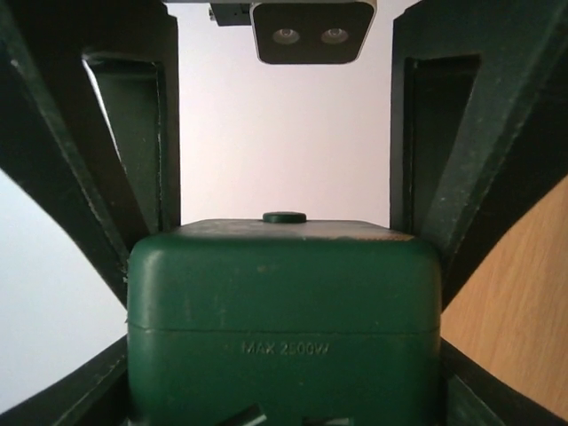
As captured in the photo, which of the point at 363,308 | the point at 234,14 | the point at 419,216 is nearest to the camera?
the point at 363,308

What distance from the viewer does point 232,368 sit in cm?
6.9

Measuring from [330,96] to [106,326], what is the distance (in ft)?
1.718

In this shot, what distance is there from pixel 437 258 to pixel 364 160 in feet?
1.664

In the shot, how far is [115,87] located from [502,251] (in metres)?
0.406

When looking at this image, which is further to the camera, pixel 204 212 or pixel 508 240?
pixel 204 212

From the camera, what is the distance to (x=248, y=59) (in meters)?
0.551

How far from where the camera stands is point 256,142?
1.835ft

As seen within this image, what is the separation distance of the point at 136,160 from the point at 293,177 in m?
0.482

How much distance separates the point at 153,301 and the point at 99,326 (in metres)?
0.594

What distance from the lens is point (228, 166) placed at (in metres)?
0.562

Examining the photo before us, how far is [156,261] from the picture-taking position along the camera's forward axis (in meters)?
0.070

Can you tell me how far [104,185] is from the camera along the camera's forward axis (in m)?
0.061

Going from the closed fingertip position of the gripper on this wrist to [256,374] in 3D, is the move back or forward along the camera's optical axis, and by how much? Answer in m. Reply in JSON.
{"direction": "back", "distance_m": 0.026}

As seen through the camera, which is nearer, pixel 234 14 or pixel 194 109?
pixel 234 14

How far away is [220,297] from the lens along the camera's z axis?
7.0cm

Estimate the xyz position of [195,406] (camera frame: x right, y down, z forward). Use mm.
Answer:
(-17, 39, 69)

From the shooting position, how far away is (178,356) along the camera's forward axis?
6.9cm

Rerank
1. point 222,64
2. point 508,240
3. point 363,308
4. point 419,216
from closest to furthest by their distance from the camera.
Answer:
point 363,308
point 419,216
point 508,240
point 222,64

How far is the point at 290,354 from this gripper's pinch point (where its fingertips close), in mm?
27

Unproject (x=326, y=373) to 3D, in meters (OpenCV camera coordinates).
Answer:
(0.009, 0.032, 0.069)

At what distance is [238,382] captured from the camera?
69 millimetres

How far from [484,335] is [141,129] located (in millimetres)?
409

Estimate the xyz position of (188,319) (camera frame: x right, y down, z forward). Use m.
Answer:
(-0.019, 0.022, 0.069)

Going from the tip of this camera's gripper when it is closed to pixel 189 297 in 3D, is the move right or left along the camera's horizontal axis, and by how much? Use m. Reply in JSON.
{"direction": "left", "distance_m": 0.019}

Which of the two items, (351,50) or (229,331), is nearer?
(229,331)

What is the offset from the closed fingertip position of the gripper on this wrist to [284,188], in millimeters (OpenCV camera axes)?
(5, -69, 468)
